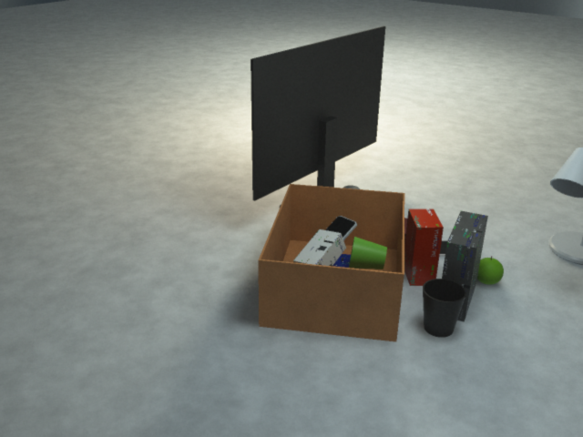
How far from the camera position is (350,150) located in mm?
1966

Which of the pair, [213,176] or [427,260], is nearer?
[427,260]

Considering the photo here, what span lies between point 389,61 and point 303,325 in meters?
2.651

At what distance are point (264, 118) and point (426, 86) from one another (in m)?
1.829

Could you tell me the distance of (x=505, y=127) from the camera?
262.0cm

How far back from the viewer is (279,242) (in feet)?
5.019

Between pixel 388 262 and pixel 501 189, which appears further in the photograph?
pixel 501 189

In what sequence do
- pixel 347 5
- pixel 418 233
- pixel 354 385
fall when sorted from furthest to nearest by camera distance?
pixel 347 5
pixel 418 233
pixel 354 385

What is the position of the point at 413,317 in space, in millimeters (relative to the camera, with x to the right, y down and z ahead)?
(275, 224, 1416)

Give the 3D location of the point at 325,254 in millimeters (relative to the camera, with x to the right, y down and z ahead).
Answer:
(75, 79, 1377)

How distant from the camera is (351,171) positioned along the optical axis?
2173mm

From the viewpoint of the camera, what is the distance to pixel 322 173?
72.46 inches

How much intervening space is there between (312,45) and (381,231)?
20.75 inches

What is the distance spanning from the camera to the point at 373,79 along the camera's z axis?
194.6cm

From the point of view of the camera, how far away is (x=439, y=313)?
4.316 feet

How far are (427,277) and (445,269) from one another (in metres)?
0.159

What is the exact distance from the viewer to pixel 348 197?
64.44 inches
